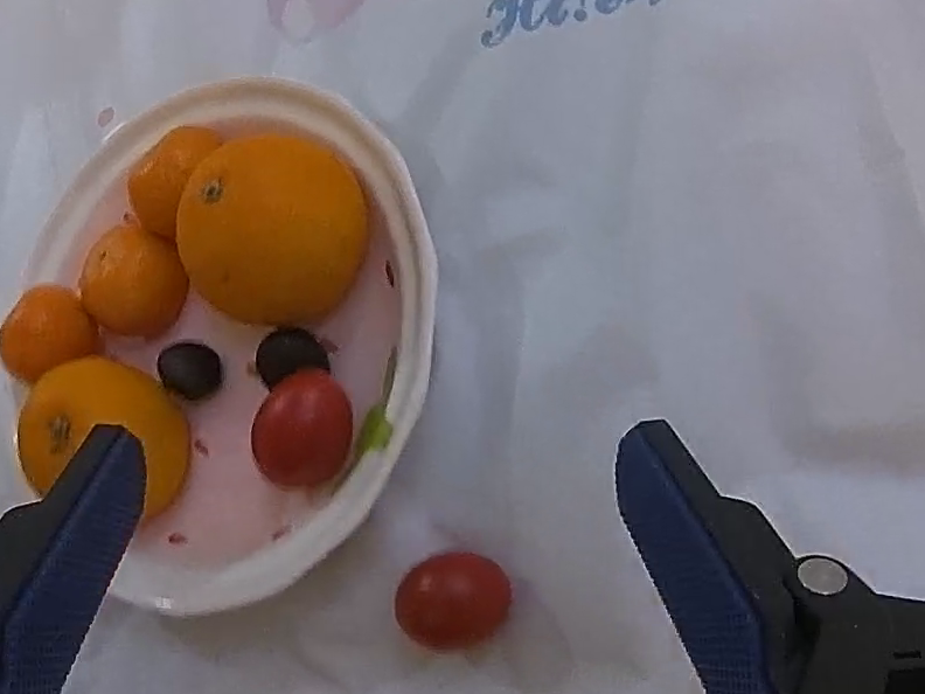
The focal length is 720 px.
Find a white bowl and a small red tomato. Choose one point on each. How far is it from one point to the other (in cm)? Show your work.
White bowl: pixel (159, 585), depth: about 21.9 cm
Small red tomato: pixel (301, 427), depth: about 20.9 cm
Offset across the image: about 8.1 cm
Depth offset = 21.9 - 20.9 = 1.0 cm
Total distance = sqrt(offset across the image^2 + depth offset^2) = sqrt(8.1^2 + 1.0^2) = 8.2 cm
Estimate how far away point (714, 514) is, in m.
0.09
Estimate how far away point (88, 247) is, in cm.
29.7
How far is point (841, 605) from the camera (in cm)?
6.4
